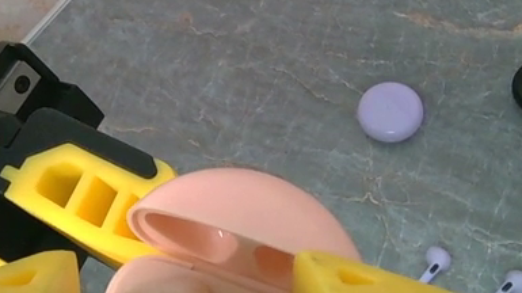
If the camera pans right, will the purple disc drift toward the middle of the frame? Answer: yes
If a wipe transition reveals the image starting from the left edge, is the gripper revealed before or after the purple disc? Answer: before
